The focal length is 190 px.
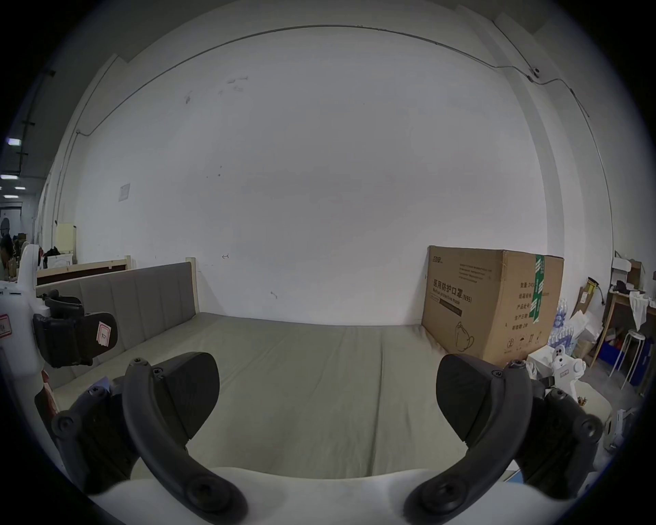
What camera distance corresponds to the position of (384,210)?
1048 millimetres

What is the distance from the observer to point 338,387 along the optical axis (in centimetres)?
56.4

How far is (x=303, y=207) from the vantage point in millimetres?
1068

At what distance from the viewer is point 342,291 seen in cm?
110.2

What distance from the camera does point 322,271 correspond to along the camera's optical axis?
109.7 cm

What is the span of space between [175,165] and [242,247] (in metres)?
0.95

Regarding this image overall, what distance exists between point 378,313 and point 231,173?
1277mm

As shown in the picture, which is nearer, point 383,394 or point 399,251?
point 383,394

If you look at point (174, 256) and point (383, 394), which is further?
point (174, 256)

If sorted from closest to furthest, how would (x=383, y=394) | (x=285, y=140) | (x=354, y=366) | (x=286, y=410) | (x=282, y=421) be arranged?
1. (x=282, y=421)
2. (x=286, y=410)
3. (x=383, y=394)
4. (x=354, y=366)
5. (x=285, y=140)

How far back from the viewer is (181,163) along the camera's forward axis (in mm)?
1075

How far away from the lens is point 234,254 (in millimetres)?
1113

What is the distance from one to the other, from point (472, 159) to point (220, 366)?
183.4cm

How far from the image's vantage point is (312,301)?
1.12m

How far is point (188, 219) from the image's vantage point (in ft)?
3.64

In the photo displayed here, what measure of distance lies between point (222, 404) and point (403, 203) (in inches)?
48.72

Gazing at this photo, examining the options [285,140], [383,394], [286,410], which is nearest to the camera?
[286,410]

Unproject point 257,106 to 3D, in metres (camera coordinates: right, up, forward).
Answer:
(-0.496, 1.102, 1.015)

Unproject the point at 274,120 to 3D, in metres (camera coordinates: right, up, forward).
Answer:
(-0.356, 0.938, 1.023)

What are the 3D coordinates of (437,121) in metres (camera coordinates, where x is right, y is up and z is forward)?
(0.753, 0.969, 0.958)

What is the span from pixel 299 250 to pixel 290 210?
237 millimetres

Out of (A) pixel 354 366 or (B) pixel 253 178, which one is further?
(B) pixel 253 178

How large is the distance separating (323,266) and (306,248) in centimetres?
13.7
